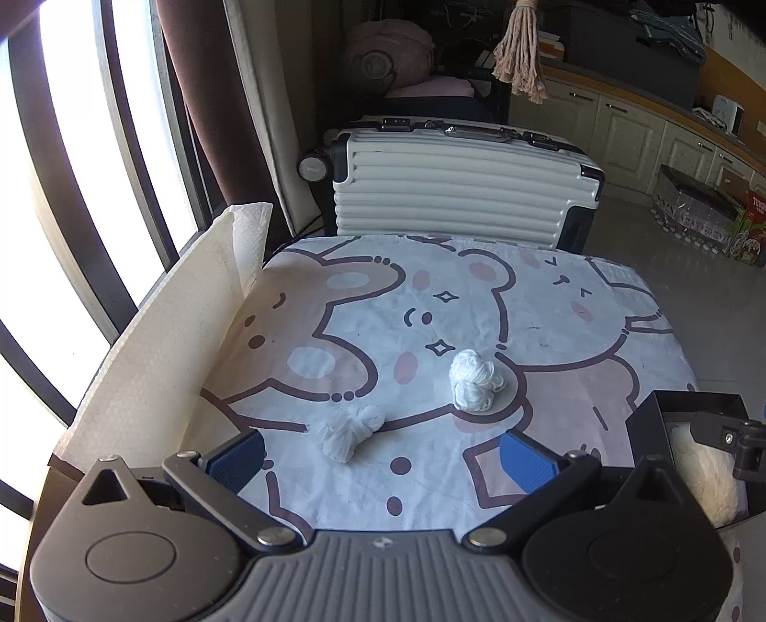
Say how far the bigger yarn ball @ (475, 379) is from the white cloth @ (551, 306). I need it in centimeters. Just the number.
23.3

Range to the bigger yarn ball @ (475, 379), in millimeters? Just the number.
361

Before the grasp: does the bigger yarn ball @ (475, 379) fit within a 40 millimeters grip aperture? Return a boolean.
false

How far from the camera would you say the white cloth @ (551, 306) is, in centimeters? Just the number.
49.8

